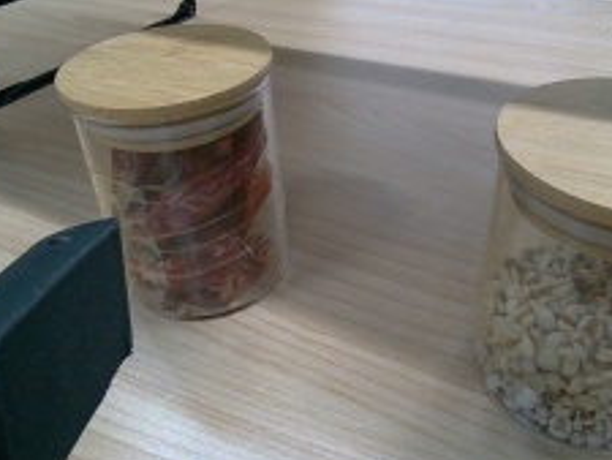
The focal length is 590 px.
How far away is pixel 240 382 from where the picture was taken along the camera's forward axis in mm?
191

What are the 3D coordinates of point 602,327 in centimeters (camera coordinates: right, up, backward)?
(7.1, -2.3, -13.9)

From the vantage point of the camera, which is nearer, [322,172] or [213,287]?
[213,287]

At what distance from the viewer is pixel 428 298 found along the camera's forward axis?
0.705 feet

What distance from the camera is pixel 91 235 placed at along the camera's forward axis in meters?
0.089

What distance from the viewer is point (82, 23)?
1.651ft

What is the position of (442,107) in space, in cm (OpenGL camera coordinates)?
(7.8, 7.0, -33.5)

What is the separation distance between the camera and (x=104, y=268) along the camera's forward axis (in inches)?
3.51

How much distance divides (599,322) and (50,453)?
120 millimetres

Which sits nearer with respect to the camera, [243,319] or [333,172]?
[243,319]

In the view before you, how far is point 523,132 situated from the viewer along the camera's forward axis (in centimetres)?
14.1

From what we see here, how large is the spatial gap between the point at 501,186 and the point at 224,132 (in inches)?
3.25

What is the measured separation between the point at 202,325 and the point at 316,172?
106 mm

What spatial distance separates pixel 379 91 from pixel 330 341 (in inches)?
7.94

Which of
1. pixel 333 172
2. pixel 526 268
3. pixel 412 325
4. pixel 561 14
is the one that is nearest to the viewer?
pixel 526 268

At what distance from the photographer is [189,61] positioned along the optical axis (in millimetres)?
186

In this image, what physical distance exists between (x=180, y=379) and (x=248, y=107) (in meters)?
0.090

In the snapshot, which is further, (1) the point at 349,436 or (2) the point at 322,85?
(2) the point at 322,85

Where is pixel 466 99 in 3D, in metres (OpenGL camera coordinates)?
(0.094, 0.077, -0.341)

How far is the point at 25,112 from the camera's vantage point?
1.193 ft

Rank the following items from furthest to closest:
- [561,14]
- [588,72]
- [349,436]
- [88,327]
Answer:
[561,14] → [588,72] → [349,436] → [88,327]

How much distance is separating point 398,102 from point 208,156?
0.623ft

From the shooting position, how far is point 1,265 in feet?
0.807
